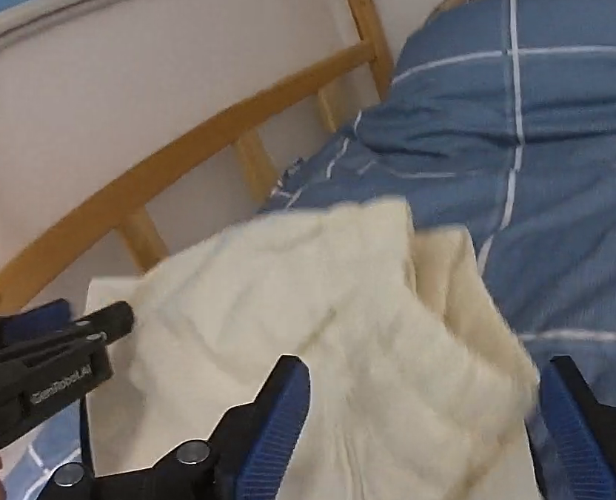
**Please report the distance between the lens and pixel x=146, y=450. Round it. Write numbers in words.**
twenty centimetres

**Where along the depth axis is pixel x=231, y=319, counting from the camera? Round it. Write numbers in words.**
twenty centimetres

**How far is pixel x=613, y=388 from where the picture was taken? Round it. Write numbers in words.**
twenty-six centimetres

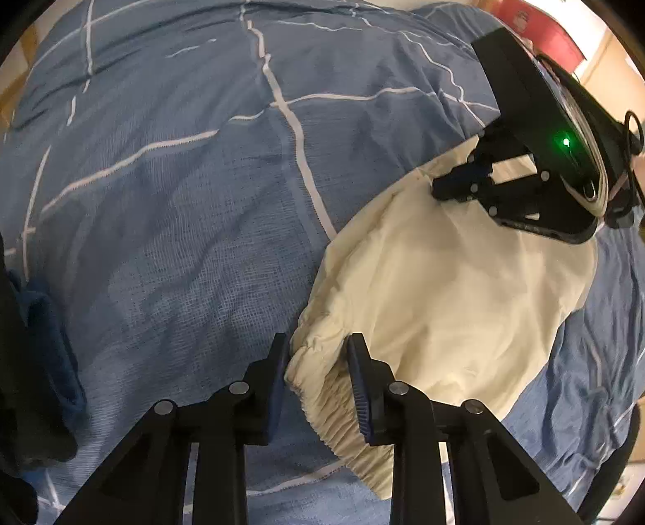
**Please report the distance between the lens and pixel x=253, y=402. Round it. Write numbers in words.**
seven centimetres

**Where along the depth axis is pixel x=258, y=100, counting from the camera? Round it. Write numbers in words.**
twenty-one centimetres

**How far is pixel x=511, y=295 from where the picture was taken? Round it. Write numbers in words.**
fifteen centimetres

